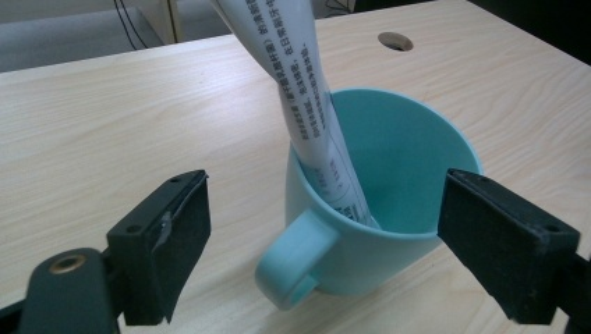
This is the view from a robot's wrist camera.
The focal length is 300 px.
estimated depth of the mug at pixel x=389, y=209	19.7 cm
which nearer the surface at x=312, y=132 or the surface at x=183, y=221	the surface at x=183, y=221
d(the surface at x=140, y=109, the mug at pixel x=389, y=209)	22.9 cm
